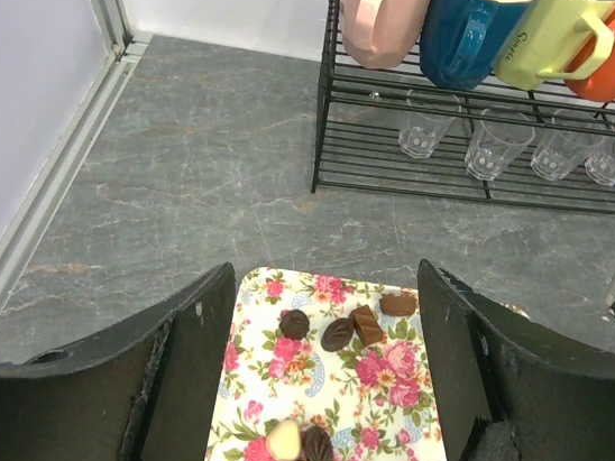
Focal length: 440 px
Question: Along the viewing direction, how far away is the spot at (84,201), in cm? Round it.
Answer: 48

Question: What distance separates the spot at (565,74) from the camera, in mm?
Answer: 377

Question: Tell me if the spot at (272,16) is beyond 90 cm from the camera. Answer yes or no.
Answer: no

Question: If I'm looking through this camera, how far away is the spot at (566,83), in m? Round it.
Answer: 0.42

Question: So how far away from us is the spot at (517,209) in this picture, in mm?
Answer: 528

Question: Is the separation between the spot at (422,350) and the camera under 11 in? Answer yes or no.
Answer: no

